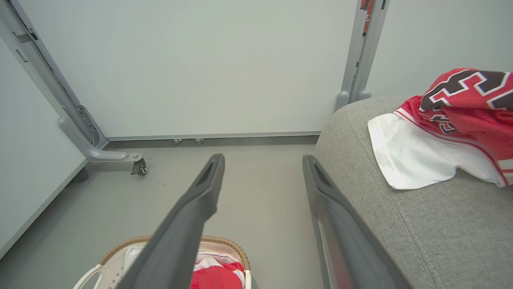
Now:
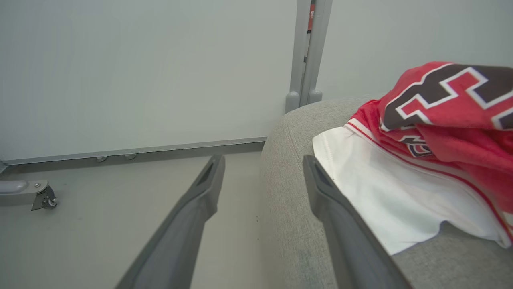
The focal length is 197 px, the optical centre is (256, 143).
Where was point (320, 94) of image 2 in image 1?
[368, 94]
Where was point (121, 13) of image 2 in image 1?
[215, 28]
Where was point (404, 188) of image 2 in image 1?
[434, 151]
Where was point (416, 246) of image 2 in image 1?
[439, 183]
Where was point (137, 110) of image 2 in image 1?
[214, 102]
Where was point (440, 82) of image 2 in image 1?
[458, 81]
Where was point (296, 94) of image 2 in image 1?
[347, 93]
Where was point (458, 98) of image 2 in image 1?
[468, 90]
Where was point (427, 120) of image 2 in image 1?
[447, 103]
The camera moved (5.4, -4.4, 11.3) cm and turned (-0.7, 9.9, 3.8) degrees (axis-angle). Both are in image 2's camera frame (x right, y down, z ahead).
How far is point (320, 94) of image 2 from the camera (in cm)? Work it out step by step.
Same point in image 1: (368, 94)
Lens distortion: small
With the camera's turn undone = (368, 94) rotated by (0.7, -9.9, -3.8) degrees = (324, 90)
Disparity in x = 324 - 320 = 4 px, too small to triangulate
Estimated depth: about 55.4 cm
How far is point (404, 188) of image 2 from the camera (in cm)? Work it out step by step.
Same point in image 1: (434, 151)
Lens distortion: small
With the camera's turn undone = (434, 151) rotated by (0.7, -9.9, -3.8) degrees = (380, 138)
Disparity in y = 138 - 188 = -50 px
Pixels from centre = 138 - 143 = -5 px
Depth = (focal length * move down - pixels from centre * move ahead) / disparity = (197 * (-4.4) - (-5) * 11.3) / (-50) = (-866.8 - (-56.5)) / (-50) = -810.3 / (-50) = 16.2 cm
